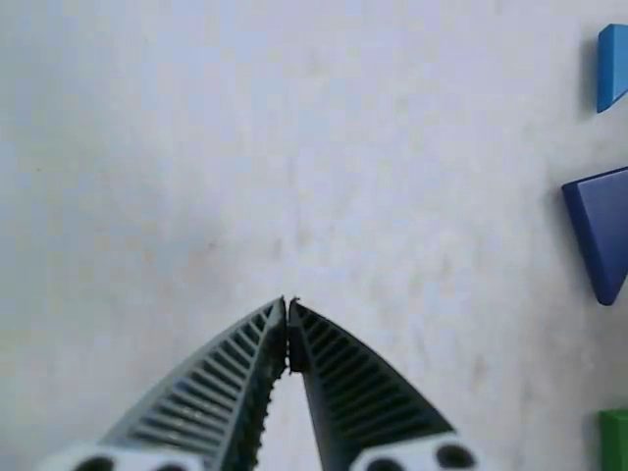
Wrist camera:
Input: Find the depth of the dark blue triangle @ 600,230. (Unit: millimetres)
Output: The camera is 162 mm from the dark blue triangle @ 600,230.
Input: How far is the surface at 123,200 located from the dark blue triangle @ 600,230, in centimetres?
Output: They're about 17.6 cm apart.
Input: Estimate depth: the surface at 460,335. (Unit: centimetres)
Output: Looks like 16.6 cm.
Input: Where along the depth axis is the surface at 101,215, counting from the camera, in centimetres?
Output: The depth is 16.7 cm.
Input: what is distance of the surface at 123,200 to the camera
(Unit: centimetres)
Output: Approximately 16.8 cm.
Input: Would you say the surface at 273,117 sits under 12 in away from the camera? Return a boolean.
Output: True
